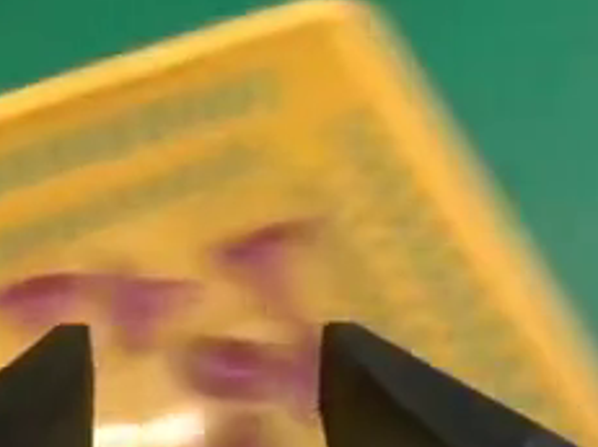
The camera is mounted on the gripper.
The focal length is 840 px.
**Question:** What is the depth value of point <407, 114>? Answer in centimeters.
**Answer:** Roughly 17.0 centimeters from the viewpoint.

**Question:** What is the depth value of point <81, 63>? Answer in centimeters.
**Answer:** Roughly 21.7 centimeters from the viewpoint.

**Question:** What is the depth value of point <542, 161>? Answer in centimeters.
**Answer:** Roughly 23.7 centimeters from the viewpoint.

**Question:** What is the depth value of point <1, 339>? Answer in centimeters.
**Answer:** Roughly 17.6 centimeters from the viewpoint.

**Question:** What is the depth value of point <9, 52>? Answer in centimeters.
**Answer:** Roughly 21.4 centimeters from the viewpoint.

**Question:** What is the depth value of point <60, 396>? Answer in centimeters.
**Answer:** Roughly 8.0 centimeters from the viewpoint.

